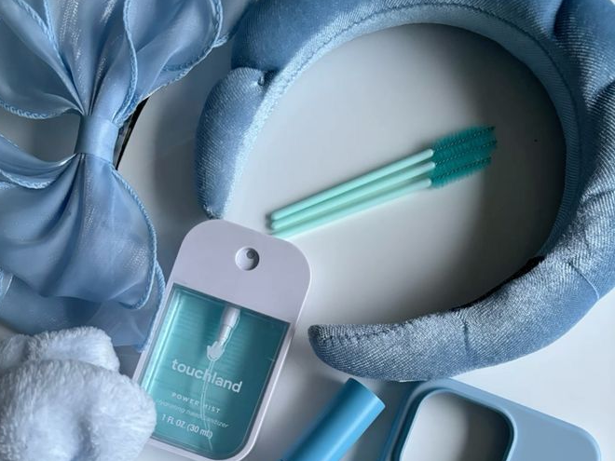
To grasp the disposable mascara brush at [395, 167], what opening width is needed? 8 mm.
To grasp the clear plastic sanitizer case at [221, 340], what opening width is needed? 51 mm.
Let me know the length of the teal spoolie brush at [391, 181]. 94 mm.
